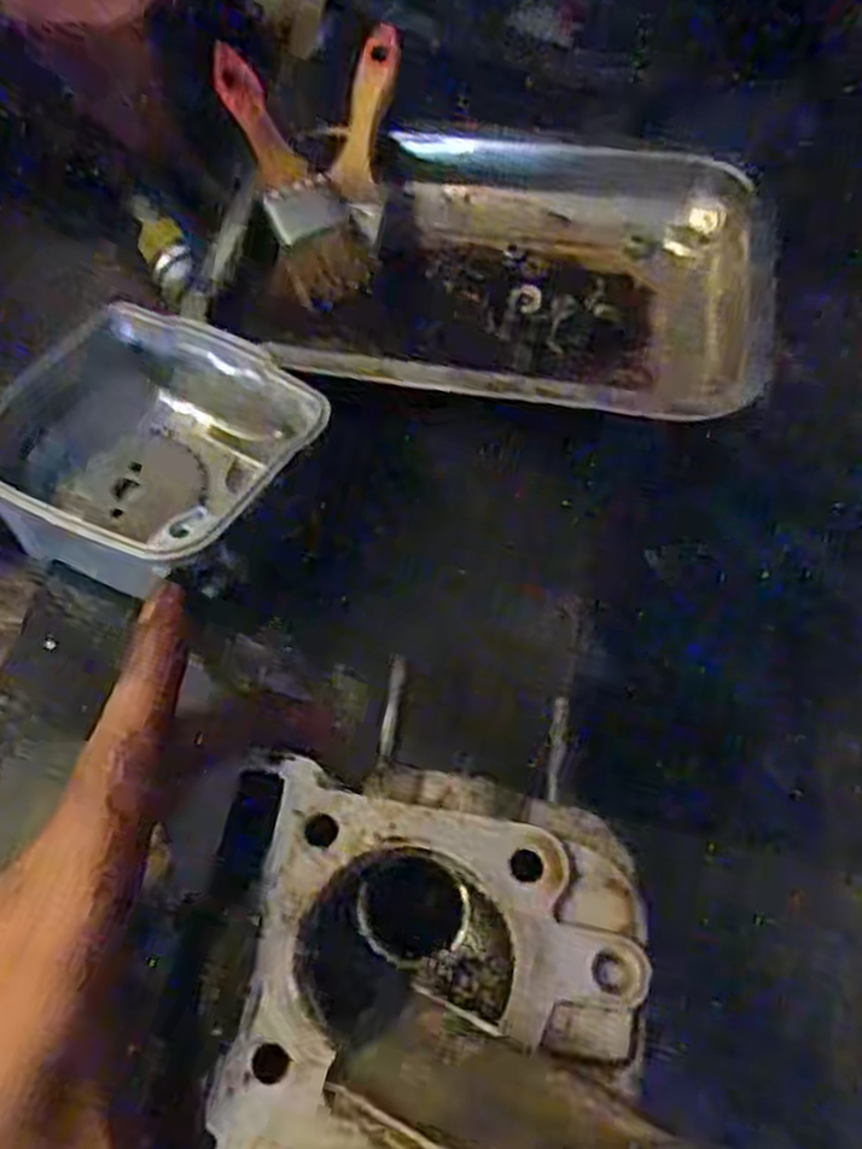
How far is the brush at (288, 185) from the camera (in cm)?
46.5
